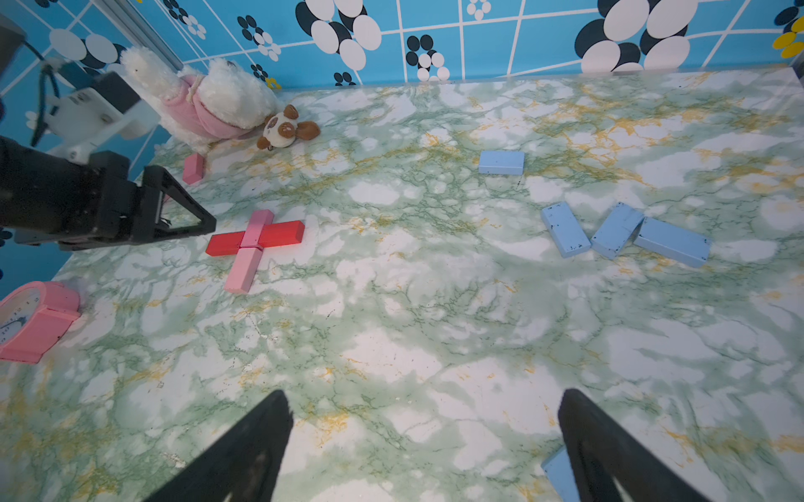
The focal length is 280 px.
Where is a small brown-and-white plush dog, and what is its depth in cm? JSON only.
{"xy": [283, 129], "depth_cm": 49.7}
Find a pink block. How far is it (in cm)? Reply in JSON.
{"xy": [247, 260], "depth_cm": 39.7}
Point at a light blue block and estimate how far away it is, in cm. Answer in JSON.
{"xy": [676, 243], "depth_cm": 29.4}
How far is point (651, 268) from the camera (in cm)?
30.1
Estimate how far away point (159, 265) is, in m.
0.440
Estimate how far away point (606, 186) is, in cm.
35.7
